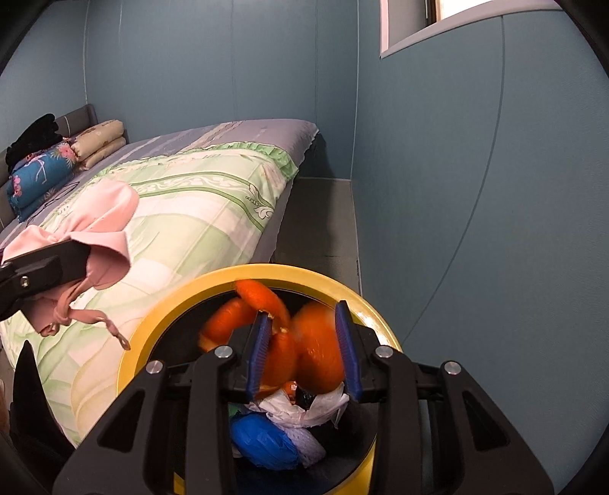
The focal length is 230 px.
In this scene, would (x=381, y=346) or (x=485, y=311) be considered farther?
(x=485, y=311)

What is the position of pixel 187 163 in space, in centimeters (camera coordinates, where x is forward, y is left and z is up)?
(63.8, 36.8, 26.4)

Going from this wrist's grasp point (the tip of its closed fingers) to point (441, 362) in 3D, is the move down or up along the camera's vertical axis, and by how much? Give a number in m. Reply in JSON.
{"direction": "down", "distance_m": 0.111}

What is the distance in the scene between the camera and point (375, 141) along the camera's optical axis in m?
0.80

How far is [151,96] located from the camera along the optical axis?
135.3 cm

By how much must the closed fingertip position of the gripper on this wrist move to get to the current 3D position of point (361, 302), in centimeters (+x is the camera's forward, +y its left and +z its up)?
(9.5, -5.6, -1.9)

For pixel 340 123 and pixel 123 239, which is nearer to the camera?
pixel 123 239

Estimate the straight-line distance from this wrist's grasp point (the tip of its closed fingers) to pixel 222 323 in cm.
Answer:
5.0

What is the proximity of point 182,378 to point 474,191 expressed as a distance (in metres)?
0.29

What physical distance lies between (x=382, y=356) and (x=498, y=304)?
166mm

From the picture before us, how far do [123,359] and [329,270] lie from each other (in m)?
0.90

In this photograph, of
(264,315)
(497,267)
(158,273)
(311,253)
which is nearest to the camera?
(264,315)

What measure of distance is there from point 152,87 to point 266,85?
1040mm

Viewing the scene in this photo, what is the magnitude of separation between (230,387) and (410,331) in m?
0.38

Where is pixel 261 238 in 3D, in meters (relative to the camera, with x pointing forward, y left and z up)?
(0.508, 0.093, 0.019)

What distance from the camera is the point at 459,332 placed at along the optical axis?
8.26 inches

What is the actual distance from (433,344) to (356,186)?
1.22 metres

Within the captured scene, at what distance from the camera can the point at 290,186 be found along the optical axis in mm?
793

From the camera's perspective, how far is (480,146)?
179mm

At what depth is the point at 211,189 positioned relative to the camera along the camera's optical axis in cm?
47.5

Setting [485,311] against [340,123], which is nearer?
[485,311]

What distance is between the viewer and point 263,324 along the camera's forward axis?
0.10 meters

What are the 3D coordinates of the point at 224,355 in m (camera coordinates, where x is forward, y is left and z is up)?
(0.075, 0.029, -0.039)

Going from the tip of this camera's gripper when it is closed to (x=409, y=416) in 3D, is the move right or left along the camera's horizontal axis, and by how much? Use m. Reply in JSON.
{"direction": "right", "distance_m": 0.028}

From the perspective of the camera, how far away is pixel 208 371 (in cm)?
6.6

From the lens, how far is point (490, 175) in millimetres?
169

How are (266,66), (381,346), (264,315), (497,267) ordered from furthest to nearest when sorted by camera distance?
(266,66), (497,267), (264,315), (381,346)
